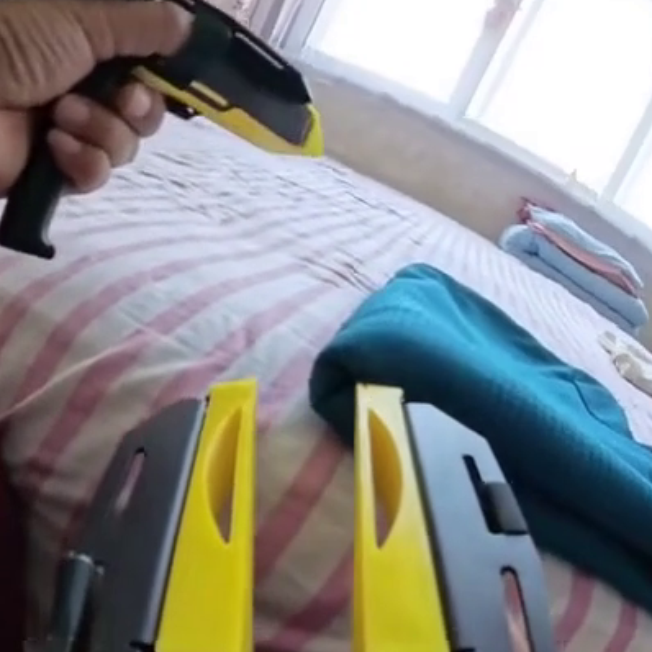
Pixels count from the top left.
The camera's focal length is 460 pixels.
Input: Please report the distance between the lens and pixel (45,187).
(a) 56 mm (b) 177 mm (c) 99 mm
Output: b
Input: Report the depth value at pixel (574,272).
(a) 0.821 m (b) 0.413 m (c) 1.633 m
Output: c
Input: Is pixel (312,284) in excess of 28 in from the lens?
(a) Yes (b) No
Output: b
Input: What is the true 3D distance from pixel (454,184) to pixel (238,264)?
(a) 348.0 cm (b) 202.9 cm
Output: b
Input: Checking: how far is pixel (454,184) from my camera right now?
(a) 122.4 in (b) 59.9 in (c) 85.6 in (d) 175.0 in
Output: c
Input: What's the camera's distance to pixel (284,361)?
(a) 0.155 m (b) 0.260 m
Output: b
